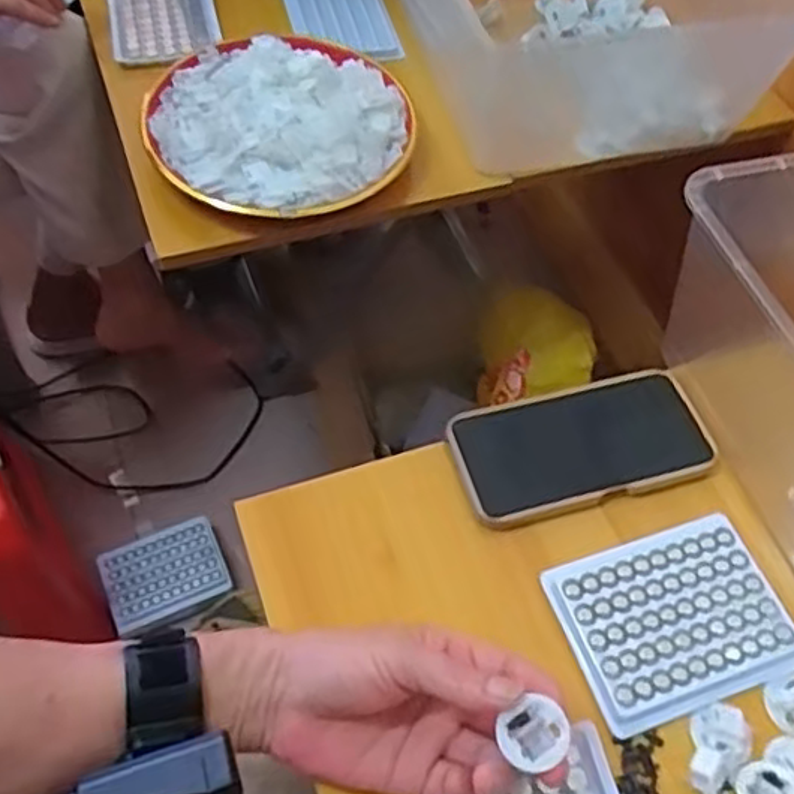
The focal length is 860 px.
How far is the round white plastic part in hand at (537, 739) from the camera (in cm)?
40.3
